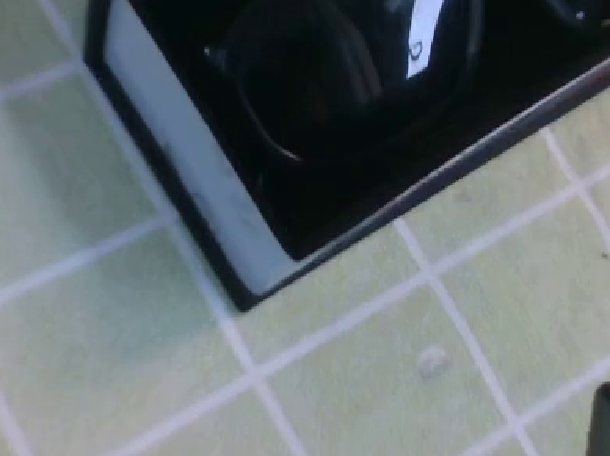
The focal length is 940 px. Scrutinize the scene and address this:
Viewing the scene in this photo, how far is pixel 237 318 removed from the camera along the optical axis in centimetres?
19.5

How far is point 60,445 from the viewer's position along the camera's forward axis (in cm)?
17.9

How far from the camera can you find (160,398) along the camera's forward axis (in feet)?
0.612

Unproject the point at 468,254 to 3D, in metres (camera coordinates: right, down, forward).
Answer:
(0.037, 0.006, 0.212)

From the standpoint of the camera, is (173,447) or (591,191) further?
(591,191)

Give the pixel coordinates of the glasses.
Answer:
(438,24)

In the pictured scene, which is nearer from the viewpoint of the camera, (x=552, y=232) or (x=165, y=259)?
(x=165, y=259)

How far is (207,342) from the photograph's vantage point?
19.2cm

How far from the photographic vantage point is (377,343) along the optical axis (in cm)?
20.2

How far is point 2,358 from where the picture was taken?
180 mm

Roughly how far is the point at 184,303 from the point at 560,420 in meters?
0.086

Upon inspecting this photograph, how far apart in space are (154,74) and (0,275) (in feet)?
0.162

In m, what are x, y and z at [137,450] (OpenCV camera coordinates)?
(-0.032, 0.043, 0.182)

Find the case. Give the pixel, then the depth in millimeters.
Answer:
(179, 173), 193 millimeters

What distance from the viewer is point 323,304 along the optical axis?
7.94 inches

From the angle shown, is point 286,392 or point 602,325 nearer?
point 286,392

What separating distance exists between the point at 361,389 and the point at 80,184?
0.072 metres

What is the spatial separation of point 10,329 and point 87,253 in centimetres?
2.1

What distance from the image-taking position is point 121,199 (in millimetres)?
195
